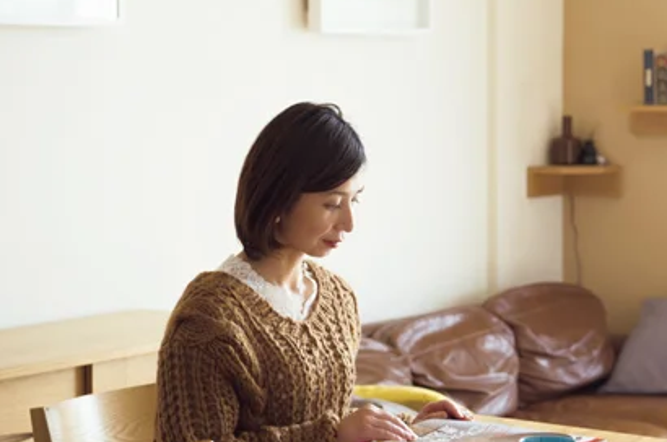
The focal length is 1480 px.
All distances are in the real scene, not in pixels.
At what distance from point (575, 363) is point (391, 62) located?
1.20 meters

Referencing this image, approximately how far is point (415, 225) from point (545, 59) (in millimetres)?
976

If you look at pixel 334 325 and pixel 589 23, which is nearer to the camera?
pixel 334 325

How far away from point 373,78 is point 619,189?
127 cm

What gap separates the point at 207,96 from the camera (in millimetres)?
4186

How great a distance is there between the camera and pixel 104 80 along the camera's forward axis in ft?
12.8

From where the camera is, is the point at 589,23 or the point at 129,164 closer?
the point at 129,164

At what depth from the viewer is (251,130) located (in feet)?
14.2

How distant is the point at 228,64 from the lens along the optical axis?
167 inches

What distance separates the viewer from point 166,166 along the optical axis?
408 centimetres

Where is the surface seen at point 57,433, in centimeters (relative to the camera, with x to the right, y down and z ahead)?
(-47, 36, 255)

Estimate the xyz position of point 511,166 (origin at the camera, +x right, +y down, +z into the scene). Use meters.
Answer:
(0.64, -0.20, 5.33)

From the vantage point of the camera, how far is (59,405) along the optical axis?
2568 mm

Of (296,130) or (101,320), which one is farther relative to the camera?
(101,320)

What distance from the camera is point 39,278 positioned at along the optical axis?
378 cm

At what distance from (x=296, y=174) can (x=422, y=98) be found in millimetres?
2310

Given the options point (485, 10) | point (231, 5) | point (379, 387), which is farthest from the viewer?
point (485, 10)

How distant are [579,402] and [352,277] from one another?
2.96 ft

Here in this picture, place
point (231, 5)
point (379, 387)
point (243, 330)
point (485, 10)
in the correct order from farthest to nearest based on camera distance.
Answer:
point (485, 10) → point (231, 5) → point (379, 387) → point (243, 330)

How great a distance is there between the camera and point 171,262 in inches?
163

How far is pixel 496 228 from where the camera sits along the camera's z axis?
17.3 feet

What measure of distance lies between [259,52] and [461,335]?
1.14 meters

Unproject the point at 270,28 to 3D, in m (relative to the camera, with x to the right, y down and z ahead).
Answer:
(-0.18, -0.57, 4.36)
